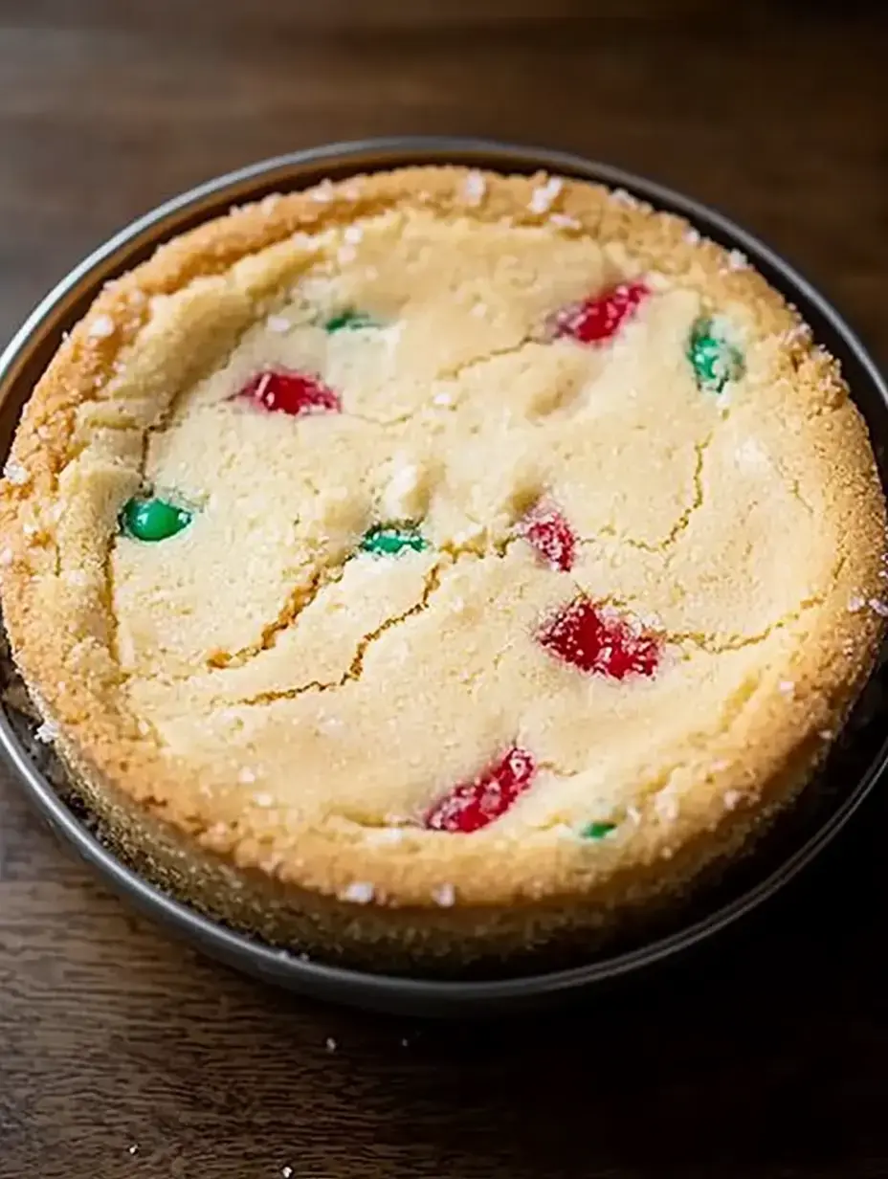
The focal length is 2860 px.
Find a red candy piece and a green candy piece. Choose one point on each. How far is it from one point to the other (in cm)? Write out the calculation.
Red candy piece: pixel (600, 641), depth ≈ 52.4 cm
Green candy piece: pixel (714, 356), depth ≈ 56.0 cm
Gap in the image plane ≈ 6.0 cm
Depth gap = 56.0 − 52.4 = 3.6 cm
Distance = √(gap in the image plane² + depth gap²) = √(6.0² + 3.6²) = 7.0 cm
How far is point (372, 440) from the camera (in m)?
0.546
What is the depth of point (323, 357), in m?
0.559
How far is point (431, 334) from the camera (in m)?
0.561
